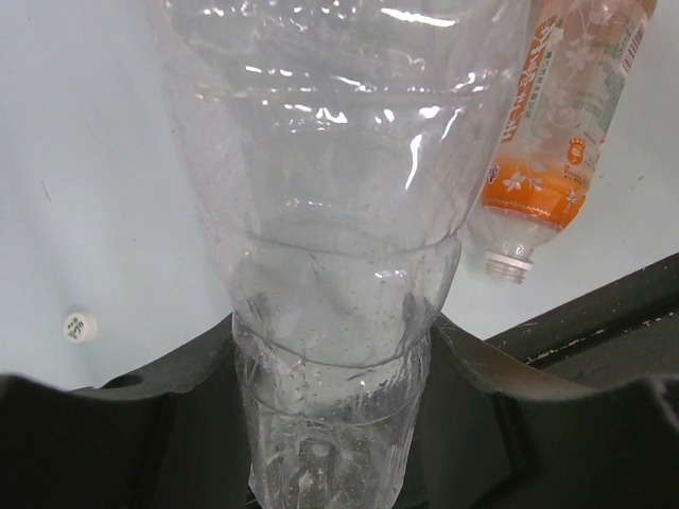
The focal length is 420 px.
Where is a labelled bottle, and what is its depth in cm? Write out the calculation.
Position in the image: (586, 42)
Endpoints: (510, 114), (602, 148)
Size in pixels = sqrt((602 - 510)^2 + (148 - 114)^2) = 98 px
Real size ≈ 5.9 cm
Depth = focal length * real size / size in pixels = 420 * 5.9 / 98 = 25.3 cm
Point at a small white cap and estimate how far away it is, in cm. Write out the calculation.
Position in the image: (79, 323)
Endpoints: (80, 312), (80, 343)
Size in pixels = 343 - 312 = 31 px
Real size ≈ 3.0 cm
Depth = focal length * real size / size in pixels = 420 * 3.0 / 31 = 40.6 cm
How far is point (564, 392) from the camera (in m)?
0.065
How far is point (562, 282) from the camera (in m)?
0.299
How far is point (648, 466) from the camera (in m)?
0.038
